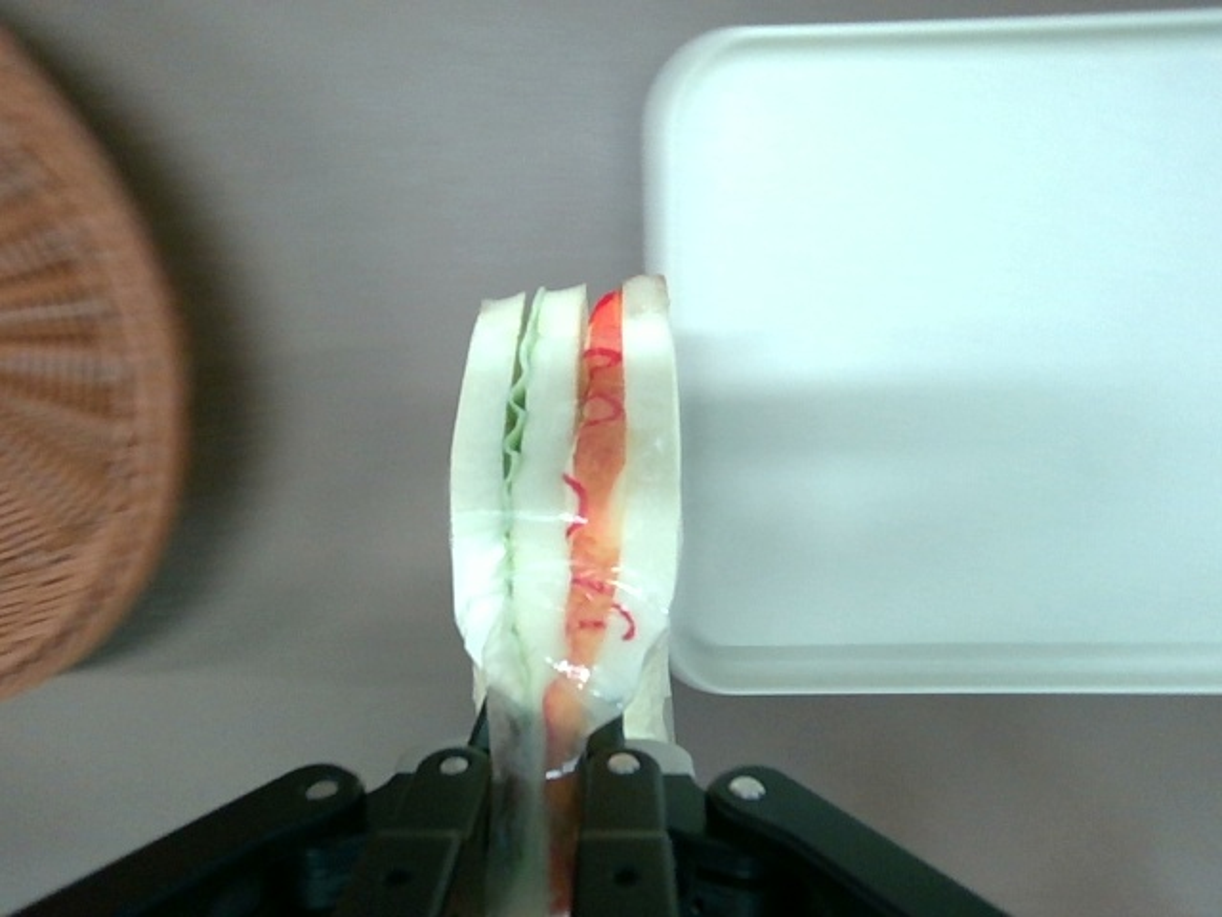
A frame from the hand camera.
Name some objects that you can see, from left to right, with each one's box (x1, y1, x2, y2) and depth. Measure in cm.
brown wicker basket: [0, 31, 185, 697], 29.7 cm
white plastic tray: [645, 13, 1222, 693], 28.8 cm

